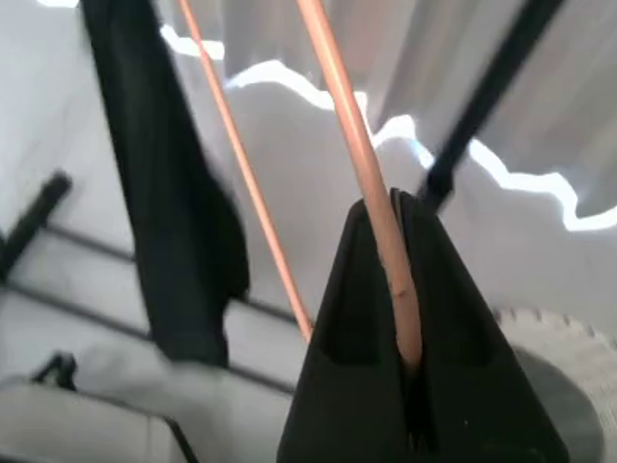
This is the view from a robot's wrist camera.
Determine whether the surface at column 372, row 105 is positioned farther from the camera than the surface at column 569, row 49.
yes
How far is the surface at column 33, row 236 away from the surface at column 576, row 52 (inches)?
46.2
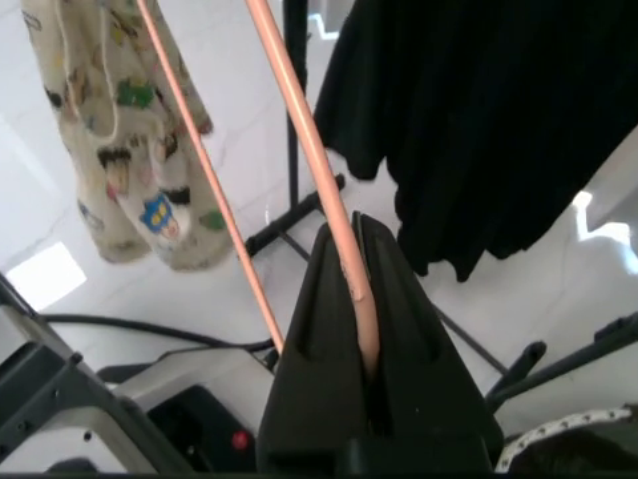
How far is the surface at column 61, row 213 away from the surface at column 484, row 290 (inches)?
47.6
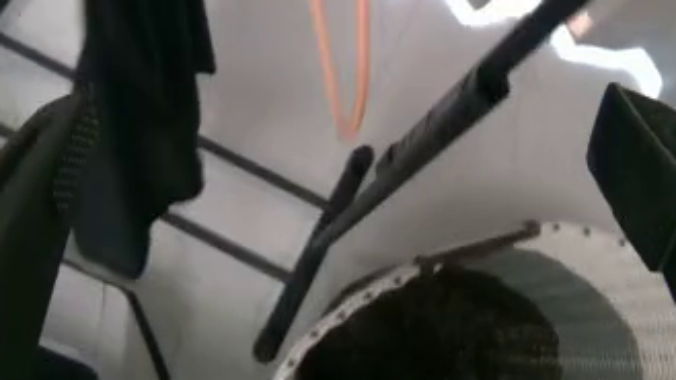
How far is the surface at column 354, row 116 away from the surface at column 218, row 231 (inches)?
12.7
